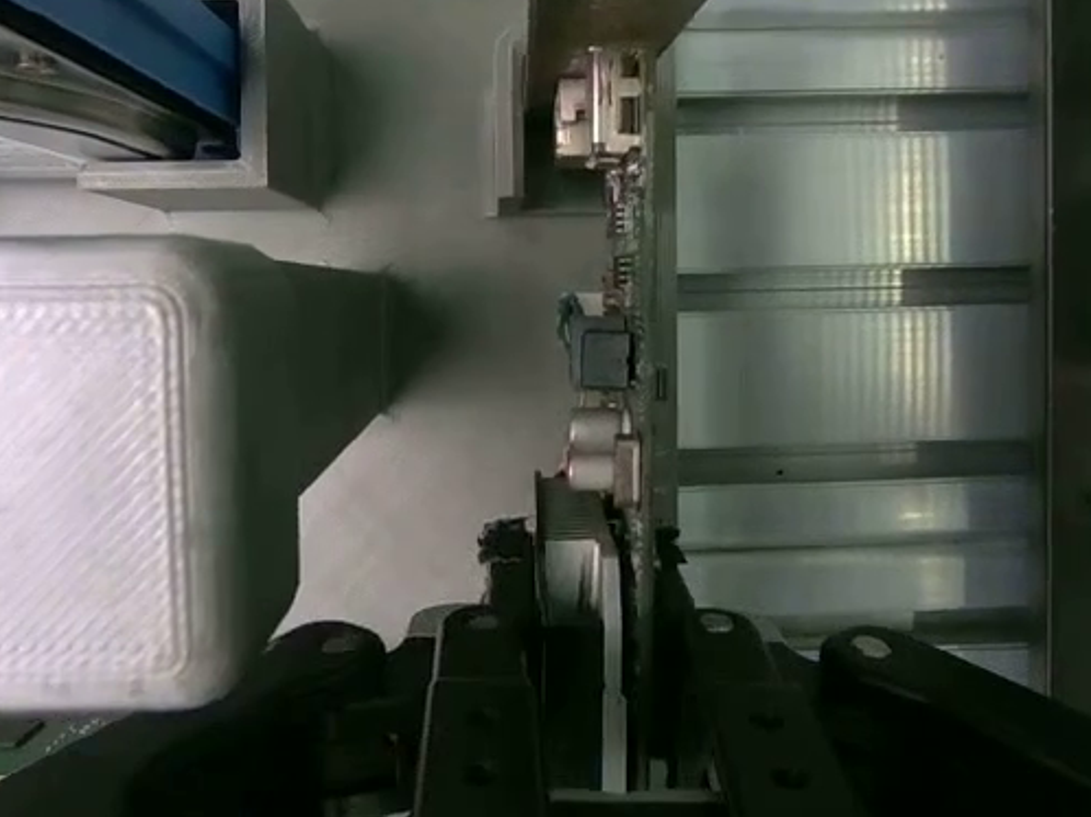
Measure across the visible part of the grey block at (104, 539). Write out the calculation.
Actual span ≈ 2.8 cm
Endpoints: (104, 239), (104, 710)
Span in the image = 710 - 239 = 471 px
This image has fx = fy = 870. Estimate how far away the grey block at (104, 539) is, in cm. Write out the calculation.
Depth = focal length × actual span / span in the image = 870 × 2.8 / 471 = 5.2 cm
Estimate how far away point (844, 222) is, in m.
0.193
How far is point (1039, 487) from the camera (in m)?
0.188
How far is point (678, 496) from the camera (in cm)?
19.7
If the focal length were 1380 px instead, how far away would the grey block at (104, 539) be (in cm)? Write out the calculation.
Depth = focal length × actual span / span in the image = 1380 × 2.8 / 471 = 8.2 cm
